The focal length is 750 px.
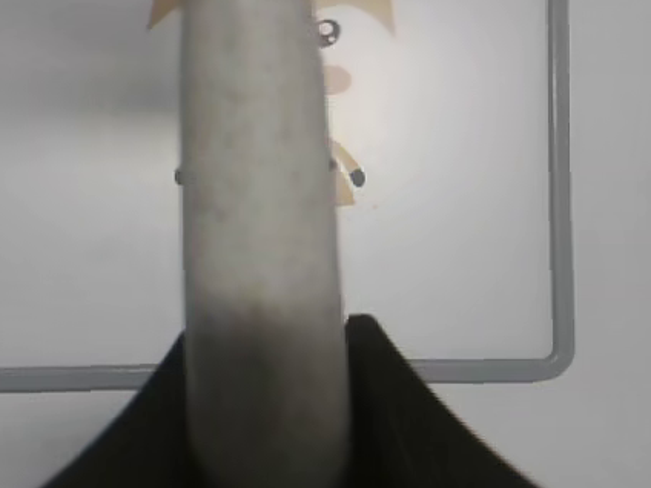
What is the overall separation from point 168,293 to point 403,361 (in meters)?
0.174

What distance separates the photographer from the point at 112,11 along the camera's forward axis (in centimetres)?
26.5

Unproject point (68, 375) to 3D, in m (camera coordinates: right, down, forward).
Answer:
(-0.089, 0.045, 0.258)

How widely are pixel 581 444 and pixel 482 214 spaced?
0.090 metres

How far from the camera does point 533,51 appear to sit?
28.1 cm

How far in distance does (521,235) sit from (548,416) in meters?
0.066

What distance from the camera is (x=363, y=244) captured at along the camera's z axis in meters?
0.271

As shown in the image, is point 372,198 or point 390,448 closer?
point 390,448

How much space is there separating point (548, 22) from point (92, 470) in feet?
0.831

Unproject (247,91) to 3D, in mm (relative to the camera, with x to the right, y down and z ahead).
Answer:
(-9, -17, 82)

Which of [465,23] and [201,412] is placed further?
[465,23]

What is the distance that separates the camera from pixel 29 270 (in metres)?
0.259

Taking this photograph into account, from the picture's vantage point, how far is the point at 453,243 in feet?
0.900

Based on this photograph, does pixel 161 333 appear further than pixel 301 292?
Yes

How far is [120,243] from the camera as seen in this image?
26.2 cm

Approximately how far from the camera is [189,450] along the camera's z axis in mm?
85

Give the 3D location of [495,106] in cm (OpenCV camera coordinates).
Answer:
(6.2, -5.0, 27.8)

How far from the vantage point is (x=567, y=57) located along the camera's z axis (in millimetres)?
282

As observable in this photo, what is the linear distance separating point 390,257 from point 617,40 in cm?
11.9

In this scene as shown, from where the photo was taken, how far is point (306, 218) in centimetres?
8.4

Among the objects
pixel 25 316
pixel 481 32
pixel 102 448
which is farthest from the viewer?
pixel 481 32

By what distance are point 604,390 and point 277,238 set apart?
23.4cm

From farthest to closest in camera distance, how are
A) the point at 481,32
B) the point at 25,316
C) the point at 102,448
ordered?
the point at 481,32 > the point at 25,316 > the point at 102,448
